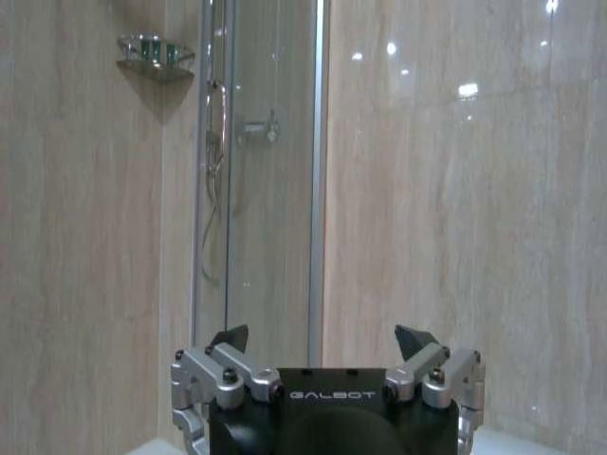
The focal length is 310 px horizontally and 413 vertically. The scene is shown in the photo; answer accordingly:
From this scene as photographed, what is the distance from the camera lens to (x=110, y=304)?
4.225 ft

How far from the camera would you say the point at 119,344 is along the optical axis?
131.6 cm

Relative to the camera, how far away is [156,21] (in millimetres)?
1416

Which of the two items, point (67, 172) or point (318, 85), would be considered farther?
point (67, 172)

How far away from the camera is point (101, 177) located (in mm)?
1247

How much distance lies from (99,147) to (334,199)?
3.200 feet

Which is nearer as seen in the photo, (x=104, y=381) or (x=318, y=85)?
(x=318, y=85)

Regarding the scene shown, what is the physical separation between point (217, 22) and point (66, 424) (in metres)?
1.250

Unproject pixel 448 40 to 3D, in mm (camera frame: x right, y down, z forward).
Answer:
(373, -379, 805)

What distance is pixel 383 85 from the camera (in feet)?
2.933

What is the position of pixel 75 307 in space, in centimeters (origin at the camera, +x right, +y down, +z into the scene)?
(-89.4, 21.9, 118.2)

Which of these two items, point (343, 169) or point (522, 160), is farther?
point (343, 169)

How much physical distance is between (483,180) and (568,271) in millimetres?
231

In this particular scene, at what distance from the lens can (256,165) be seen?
3.804 ft

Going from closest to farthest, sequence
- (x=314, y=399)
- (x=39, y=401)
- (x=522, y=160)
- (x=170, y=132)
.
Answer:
(x=314, y=399)
(x=522, y=160)
(x=39, y=401)
(x=170, y=132)

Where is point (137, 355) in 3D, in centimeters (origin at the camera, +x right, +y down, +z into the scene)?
(-76.4, 41.9, 138.1)

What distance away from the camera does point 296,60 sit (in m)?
1.031

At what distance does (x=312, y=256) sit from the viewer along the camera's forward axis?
100.5cm

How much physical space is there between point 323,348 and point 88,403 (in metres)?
0.987

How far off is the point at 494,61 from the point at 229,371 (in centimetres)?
87.1

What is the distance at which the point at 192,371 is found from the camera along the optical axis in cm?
14.5

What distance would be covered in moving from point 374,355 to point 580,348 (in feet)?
1.553

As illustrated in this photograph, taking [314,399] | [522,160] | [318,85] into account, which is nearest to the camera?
[314,399]
